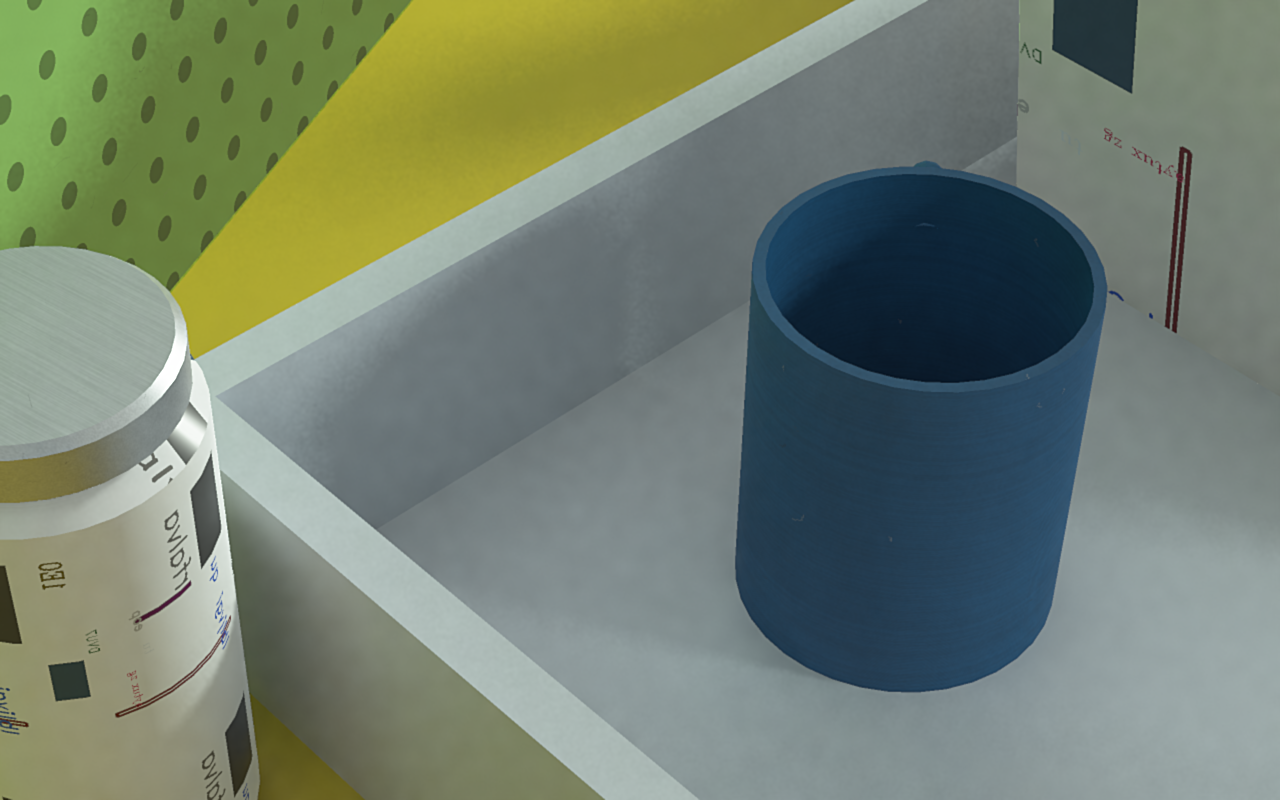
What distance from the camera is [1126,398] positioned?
696 millimetres

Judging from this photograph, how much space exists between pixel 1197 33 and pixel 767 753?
0.209 m

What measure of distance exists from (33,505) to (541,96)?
348 millimetres

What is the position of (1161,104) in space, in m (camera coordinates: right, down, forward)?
(0.136, -0.077, 0.663)

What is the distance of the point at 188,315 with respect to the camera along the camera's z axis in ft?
2.364

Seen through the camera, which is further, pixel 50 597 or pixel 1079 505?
pixel 1079 505

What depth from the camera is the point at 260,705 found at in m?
0.614

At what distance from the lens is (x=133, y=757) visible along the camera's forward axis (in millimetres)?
532

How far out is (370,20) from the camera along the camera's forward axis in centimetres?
111.9

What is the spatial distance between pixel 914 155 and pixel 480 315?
17.0cm

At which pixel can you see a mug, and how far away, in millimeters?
[903,474], 568 millimeters

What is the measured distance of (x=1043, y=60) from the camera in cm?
69.0

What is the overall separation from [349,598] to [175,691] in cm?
4.3

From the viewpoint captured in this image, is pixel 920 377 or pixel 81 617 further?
pixel 920 377

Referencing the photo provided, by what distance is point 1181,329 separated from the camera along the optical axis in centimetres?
71.4

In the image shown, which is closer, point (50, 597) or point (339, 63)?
point (50, 597)

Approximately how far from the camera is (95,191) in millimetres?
925

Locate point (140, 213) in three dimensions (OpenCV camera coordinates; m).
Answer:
(-0.189, -0.070, 0.962)
